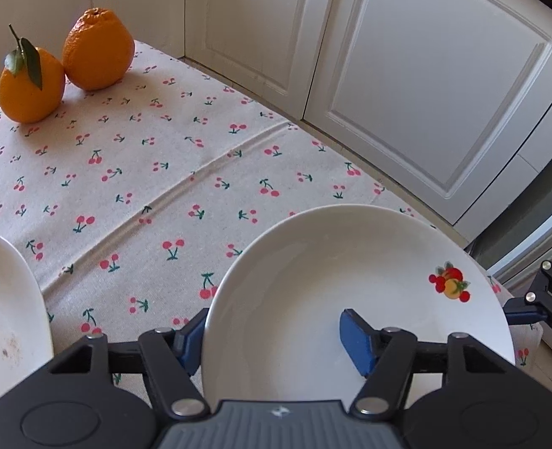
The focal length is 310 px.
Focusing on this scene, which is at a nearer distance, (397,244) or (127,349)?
(127,349)

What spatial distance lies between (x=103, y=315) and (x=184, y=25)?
1.279 meters

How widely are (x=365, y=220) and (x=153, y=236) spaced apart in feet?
0.434

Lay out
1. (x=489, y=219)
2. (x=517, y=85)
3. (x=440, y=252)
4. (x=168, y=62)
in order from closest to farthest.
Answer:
(x=440, y=252) < (x=168, y=62) < (x=517, y=85) < (x=489, y=219)

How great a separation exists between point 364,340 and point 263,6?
985mm

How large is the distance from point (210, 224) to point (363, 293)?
0.350 feet

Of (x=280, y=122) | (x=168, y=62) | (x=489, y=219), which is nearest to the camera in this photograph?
(x=280, y=122)

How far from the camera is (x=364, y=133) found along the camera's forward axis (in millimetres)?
874

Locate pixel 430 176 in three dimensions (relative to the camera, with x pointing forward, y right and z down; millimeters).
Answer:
(806, 435, -141)

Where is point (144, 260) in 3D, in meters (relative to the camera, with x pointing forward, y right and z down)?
(0.183, -0.082, 0.022)

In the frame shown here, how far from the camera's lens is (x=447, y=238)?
6.65 inches

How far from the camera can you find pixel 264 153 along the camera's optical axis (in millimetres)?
251

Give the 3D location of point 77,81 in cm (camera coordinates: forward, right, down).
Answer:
(25.6, -20.8, -15.3)

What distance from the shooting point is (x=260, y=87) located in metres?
1.025

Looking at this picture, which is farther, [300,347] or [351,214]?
[351,214]

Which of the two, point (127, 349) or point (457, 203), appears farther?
point (457, 203)

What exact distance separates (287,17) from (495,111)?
2.000 ft

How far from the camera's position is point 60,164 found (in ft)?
0.713

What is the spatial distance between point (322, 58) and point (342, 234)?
796 millimetres

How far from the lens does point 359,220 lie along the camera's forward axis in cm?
17.2

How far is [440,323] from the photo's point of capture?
161 mm

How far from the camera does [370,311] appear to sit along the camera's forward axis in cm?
16.2

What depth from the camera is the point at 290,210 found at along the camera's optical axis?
0.221m
